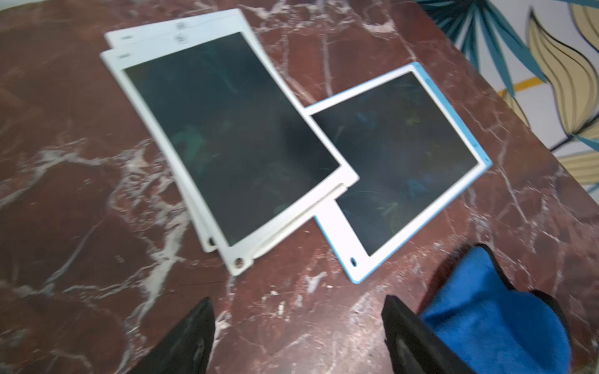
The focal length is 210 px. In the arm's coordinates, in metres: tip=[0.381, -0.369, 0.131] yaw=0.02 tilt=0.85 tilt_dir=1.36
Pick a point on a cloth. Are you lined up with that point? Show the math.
Cloth: pixel (493, 311)
Going straight down, the gripper lands at: (269, 286)
Gap right in the image ≈ 0.228 m
Gap up in the image ≈ -0.025 m
Image right, in the arm's axes = (cos(yaw), sin(yaw)) = (cos(0.02), sin(0.02)) = (1.000, 0.020)
Image up, in the arm's axes = (-sin(yaw), cos(yaw)) = (-0.020, 1.000)
Move = gap right × image right + gap up × image up = 0.228 × (1.000, 0.020) + (-0.025) × (-0.020, 1.000) = (0.229, -0.020) m
Target = tip + move = (0.381, -0.369) + (0.229, -0.020) = (0.610, -0.389) m
Length of the move = √(0.229² + (-0.020)²) = 0.230 m
Lined up (within 0.02 m)? 0.230 ≥ 0.02, so no
